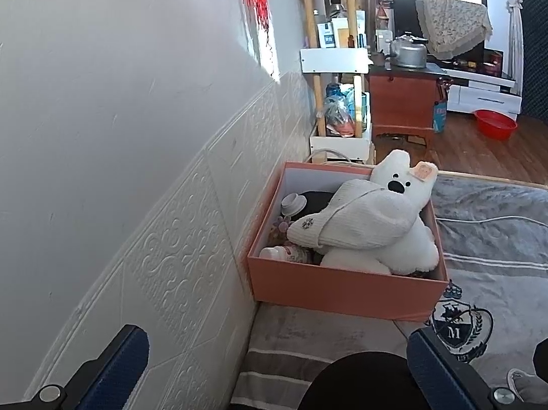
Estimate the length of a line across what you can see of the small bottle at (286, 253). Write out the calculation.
Physical span ~ 8.8 cm
Edges: (261, 250), (310, 256)
Span in the image = sqrt((310 - 261)**2 + (256 - 250)**2) = 49 px
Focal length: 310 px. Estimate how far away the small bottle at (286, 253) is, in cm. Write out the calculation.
Distance = focal length * physical span / span in the image = 310 * 8.8 / 49 = 55.7 cm
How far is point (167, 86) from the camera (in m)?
0.279
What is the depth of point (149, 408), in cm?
27.6
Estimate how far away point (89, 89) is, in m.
0.188
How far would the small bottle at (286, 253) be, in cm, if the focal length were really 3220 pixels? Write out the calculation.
Distance = focal length * physical span / span in the image = 3220 * 8.8 / 49 = 578.3 cm
